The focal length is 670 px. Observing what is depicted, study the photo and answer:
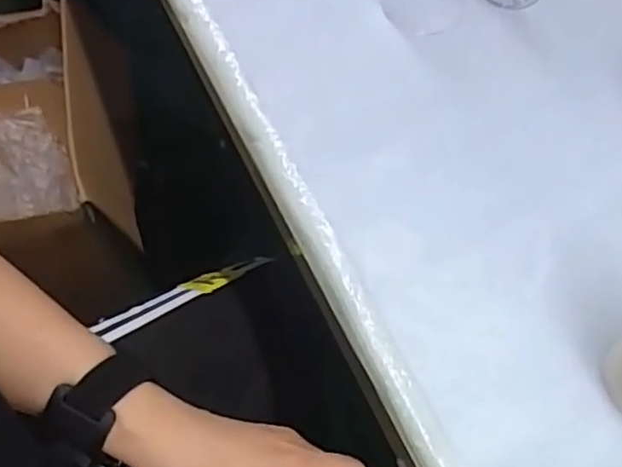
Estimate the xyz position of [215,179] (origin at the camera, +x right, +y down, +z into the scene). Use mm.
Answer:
(-182, -98, 1279)

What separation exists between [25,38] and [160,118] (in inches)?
42.55

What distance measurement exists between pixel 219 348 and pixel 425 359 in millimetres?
232

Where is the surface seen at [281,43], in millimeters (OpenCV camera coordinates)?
(-22, -132, 490)

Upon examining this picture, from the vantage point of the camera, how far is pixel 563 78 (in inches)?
18.40

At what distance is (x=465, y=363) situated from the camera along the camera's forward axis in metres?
0.374

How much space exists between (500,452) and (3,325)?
0.264m

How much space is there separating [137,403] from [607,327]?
0.859ft

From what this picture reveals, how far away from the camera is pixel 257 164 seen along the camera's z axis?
1.435 ft

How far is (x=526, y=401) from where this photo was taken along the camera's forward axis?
36.5 cm

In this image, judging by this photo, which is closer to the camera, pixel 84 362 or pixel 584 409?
pixel 84 362

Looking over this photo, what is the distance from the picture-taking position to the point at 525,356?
0.377m

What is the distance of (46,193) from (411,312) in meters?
0.704

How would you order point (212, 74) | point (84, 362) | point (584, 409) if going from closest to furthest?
point (84, 362), point (584, 409), point (212, 74)

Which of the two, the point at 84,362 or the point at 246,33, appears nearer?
the point at 84,362

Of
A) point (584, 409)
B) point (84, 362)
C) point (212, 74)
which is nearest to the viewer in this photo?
point (84, 362)

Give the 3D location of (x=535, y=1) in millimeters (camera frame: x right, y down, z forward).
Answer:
(150, -154, 480)

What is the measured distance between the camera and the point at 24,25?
3.140ft

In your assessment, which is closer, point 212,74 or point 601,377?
point 601,377

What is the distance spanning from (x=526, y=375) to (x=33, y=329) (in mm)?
263

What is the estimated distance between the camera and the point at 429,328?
0.383 m

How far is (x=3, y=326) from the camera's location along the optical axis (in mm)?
325

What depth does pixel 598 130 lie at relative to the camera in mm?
455
